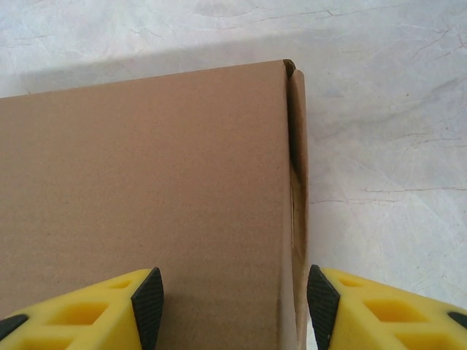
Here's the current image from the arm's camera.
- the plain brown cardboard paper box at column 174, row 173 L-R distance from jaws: 2.6 centimetres to the left
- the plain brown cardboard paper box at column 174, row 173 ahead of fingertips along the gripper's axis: 4.5 centimetres
